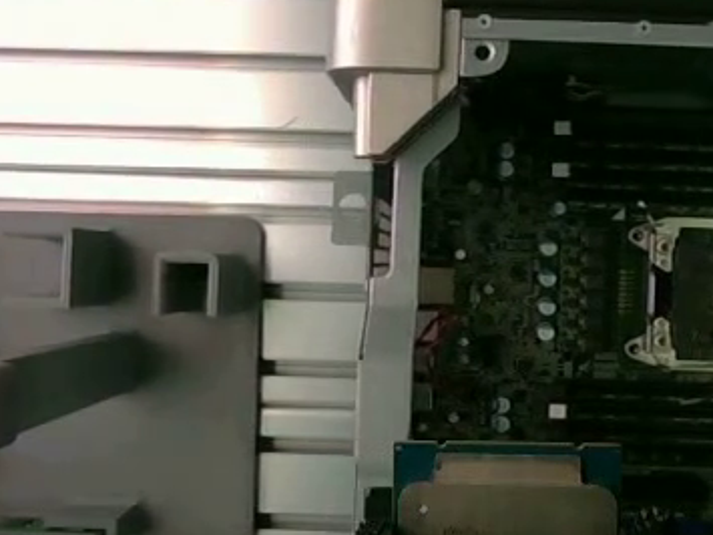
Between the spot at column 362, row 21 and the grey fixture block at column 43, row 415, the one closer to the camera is the spot at column 362, row 21.
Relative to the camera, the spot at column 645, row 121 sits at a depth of 37.8 centimeters.
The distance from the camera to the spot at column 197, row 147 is 42.9 centimeters.
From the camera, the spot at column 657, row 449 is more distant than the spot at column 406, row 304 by 11.9 centimeters.
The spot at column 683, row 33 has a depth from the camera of 23.5 centimeters.
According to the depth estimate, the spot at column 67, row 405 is 35.8 centimeters from the camera.
